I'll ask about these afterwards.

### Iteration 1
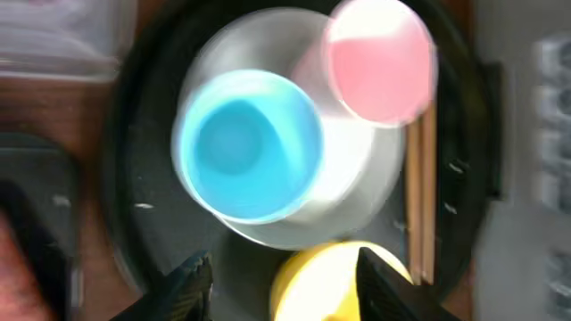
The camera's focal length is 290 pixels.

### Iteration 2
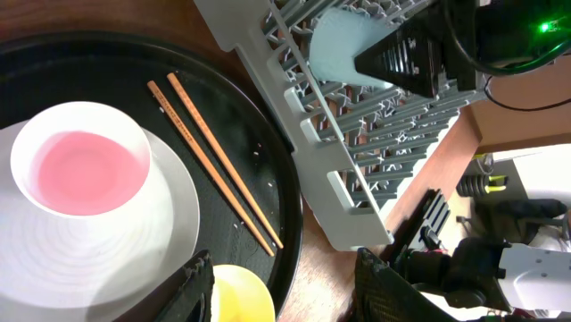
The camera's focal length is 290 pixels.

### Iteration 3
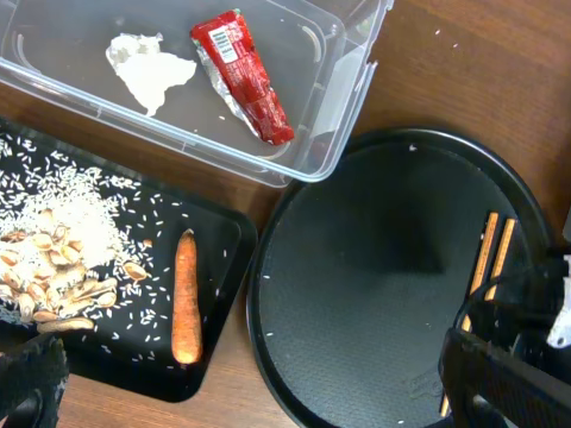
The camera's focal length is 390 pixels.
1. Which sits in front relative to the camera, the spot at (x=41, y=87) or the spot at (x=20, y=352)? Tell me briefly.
The spot at (x=20, y=352), I think.
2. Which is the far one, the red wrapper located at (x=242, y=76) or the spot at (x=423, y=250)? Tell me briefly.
The spot at (x=423, y=250) is further away.
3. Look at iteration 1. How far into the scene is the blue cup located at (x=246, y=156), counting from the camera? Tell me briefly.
That's 22.1 cm.
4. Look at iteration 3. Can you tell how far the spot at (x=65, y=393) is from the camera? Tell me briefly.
The depth is 35.7 cm.
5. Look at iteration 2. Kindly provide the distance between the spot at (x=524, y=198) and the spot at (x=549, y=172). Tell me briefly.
About 28.0 cm apart.
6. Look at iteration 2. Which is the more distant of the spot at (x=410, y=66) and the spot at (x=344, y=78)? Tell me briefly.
The spot at (x=344, y=78) lies farther out.
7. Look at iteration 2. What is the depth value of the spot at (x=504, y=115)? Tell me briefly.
Roughly 74.7 cm.
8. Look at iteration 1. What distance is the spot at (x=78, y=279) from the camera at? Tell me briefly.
Maybe 19.9 cm.
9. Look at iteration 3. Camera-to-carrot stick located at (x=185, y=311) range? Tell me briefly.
About 36.0 cm.
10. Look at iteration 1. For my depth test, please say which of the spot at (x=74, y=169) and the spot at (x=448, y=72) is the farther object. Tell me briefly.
The farther one is the spot at (x=448, y=72).
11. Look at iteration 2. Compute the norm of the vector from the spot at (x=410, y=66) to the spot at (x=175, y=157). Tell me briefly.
~23.4 cm
